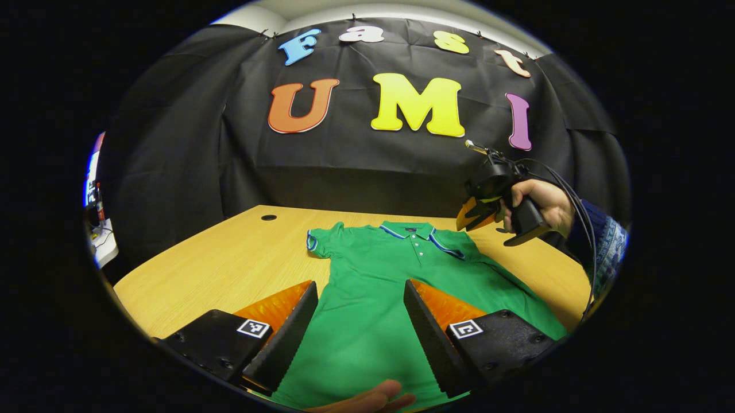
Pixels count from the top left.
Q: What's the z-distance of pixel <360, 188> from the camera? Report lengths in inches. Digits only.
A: 25.3
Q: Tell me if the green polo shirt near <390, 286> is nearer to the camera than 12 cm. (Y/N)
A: N
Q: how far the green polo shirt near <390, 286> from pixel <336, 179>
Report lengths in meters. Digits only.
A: 0.478
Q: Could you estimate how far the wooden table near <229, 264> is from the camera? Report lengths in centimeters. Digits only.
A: 27.2
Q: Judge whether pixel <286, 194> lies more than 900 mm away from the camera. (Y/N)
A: N
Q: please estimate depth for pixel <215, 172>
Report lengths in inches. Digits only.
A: 23.5
